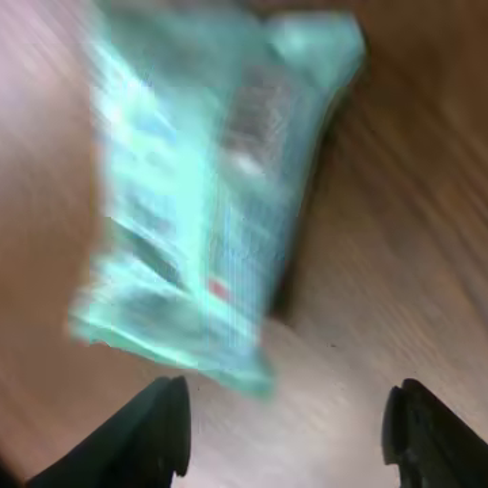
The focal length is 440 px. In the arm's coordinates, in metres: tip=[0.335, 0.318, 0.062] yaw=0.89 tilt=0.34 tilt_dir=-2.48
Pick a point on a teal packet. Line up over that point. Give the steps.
Teal packet: pixel (220, 83)
Going straight down, the gripper lands at: (345, 276)
Gap right in the picture: about -0.038 m
Gap up in the picture: about 0.064 m
Picture right, in the arm's axes = (cos(yaw), sin(yaw)) = (cos(0.89), sin(0.89)) = (0.629, 0.777)
Picture up, in the arm's axes = (-sin(yaw), cos(yaw)) = (-0.777, 0.629)
Move = gap right * picture right + gap up * picture up = -0.038 * (0.629, 0.777) + 0.064 * (-0.777, 0.629) = (-0.074, 0.011) m
Target = tip + move = (0.335, 0.318) + (-0.074, 0.011) = (0.261, 0.329) m
Length of the move = sqrt((-0.074)^2 + 0.011^2) = 0.075 m
Lined up before the move (within 0.02 m)? 0.075 >= 0.02, so no
